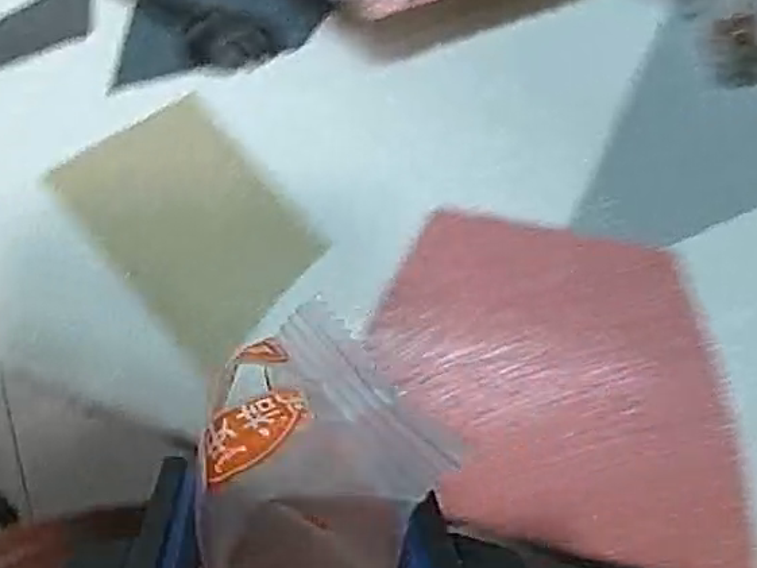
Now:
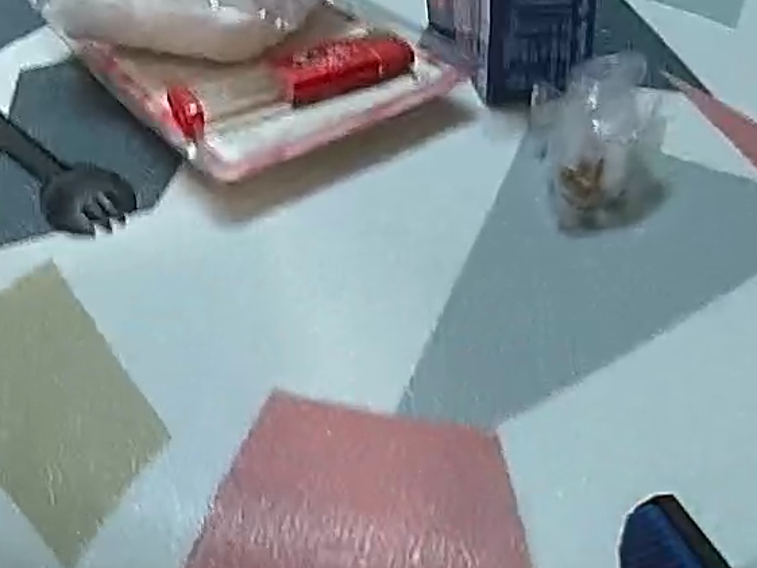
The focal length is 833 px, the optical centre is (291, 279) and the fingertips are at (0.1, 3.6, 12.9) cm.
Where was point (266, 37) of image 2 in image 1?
out of view
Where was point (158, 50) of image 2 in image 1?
out of view
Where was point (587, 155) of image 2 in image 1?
[741, 10]
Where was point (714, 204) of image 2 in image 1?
out of view
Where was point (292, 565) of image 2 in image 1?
[462, 372]
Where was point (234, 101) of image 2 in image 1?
out of view
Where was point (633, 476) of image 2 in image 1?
out of view
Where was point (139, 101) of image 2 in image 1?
out of view
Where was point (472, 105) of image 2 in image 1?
out of view
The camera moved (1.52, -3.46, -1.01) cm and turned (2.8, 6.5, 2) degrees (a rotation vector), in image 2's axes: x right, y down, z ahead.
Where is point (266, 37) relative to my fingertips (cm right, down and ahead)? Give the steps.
Same point in image 1: out of view, so can't triangulate
Depth ≈ 26.6 cm
Right of the camera ≈ -0.8 cm
Down from the camera ≈ -8.0 cm
From the fingertips = (right, down, depth) - fingertips = (-0.8, -8.0, 26.6) - (0.1, 3.6, 12.9) = (-0.9, -11.6, 13.7) cm
Between the fingers? no
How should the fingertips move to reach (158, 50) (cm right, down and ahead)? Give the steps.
Same point in image 1: out of view, so can't triangulate
Depth ≈ 28.1 cm
Right of the camera ≈ -4.6 cm
Down from the camera ≈ -8.0 cm
From the fingertips = (right, down, depth) - fingertips = (-4.6, -8.0, 28.1) - (0.1, 3.6, 12.9) = (-4.7, -11.6, 15.2) cm
Between the fingers? no
